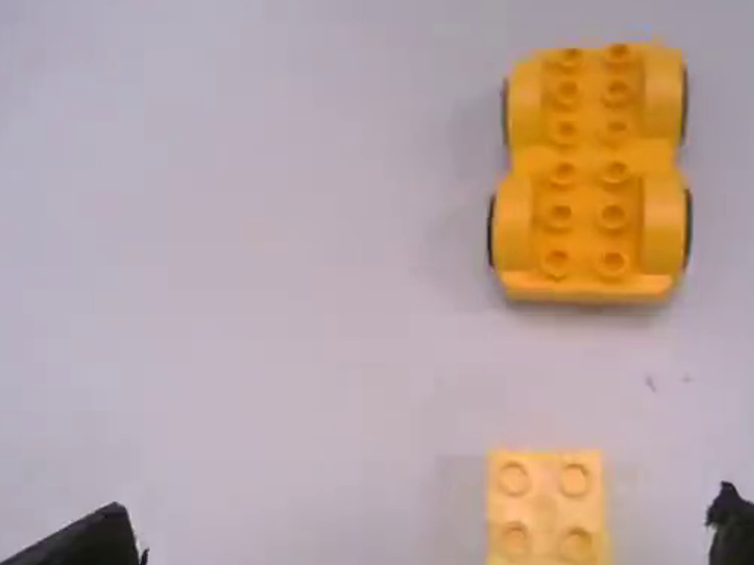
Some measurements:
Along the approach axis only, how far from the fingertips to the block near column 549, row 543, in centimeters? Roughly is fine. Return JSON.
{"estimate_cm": 4}

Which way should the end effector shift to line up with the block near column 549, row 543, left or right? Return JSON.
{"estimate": "right"}

